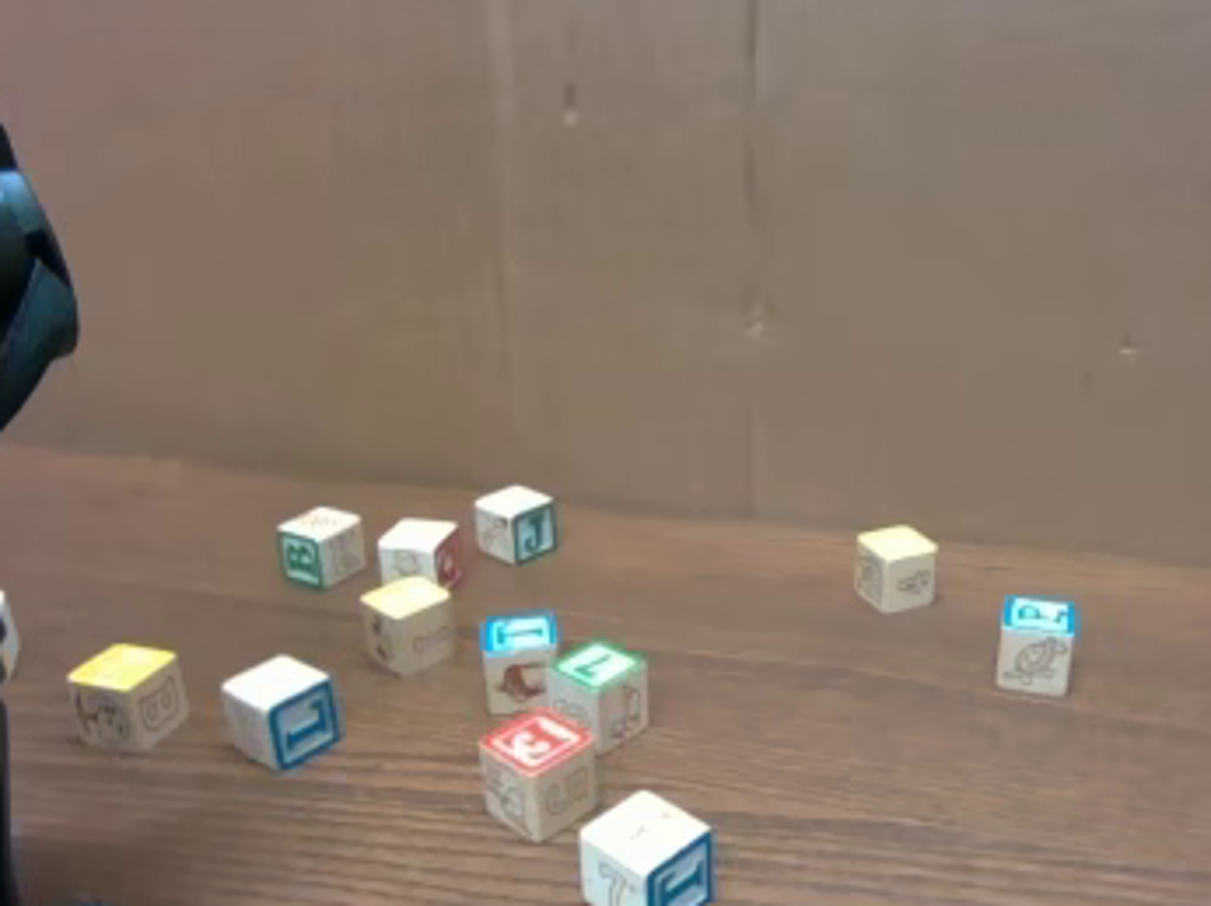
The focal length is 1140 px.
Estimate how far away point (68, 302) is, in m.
0.279
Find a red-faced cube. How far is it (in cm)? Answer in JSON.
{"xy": [540, 760], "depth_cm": 39.4}
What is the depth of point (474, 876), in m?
0.383
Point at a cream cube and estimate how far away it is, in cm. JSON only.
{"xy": [649, 848], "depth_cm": 35.1}
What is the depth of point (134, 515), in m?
0.671
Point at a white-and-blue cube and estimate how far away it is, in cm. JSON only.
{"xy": [285, 708], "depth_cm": 43.2}
